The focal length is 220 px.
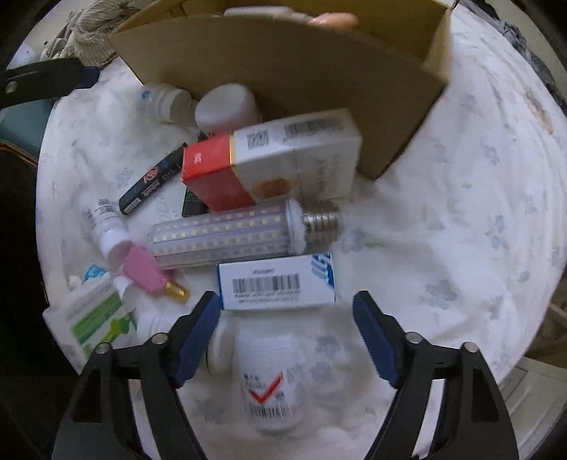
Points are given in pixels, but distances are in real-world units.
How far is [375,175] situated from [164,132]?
18.5 cm

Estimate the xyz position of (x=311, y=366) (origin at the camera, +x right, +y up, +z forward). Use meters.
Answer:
(0.017, -0.084, 0.121)

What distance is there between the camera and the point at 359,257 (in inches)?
5.19

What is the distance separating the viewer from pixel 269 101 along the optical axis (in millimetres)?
120

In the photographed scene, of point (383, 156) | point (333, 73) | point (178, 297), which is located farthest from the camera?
point (178, 297)

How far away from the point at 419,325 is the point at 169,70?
0.275 metres

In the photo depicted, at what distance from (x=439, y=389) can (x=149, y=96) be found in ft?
1.136

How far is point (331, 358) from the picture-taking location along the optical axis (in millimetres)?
121

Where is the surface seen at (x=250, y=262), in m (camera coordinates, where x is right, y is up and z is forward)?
(-0.018, -0.014, 0.115)

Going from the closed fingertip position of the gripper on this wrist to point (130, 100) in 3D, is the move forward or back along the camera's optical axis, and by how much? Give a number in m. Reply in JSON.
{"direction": "forward", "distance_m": 0.052}

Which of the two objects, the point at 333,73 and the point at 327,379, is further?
the point at 327,379

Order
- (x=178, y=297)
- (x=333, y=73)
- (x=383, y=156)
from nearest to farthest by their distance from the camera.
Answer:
(x=333, y=73)
(x=383, y=156)
(x=178, y=297)

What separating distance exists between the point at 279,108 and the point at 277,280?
0.344ft

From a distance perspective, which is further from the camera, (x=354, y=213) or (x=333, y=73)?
(x=354, y=213)

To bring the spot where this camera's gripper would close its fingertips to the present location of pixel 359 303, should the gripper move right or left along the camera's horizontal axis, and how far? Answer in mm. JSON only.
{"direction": "right", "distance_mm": 36}

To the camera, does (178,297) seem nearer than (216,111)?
No

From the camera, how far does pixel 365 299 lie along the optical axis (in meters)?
0.098

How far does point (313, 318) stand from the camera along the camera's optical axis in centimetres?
12.7

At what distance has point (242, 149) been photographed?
0.310 ft

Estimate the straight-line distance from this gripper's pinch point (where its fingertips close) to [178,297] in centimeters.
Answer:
7.4

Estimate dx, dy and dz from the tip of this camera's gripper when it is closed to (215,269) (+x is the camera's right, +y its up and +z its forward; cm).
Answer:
(-4.7, 1.4, 0.9)

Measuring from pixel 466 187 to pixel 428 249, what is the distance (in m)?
0.073

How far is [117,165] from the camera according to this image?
165mm

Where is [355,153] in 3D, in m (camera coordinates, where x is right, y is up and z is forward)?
(0.035, 0.041, 0.099)

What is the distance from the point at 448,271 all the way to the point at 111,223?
0.255 metres

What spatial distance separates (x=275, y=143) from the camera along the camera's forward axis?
0.092 m

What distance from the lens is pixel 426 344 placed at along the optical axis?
6.3 centimetres
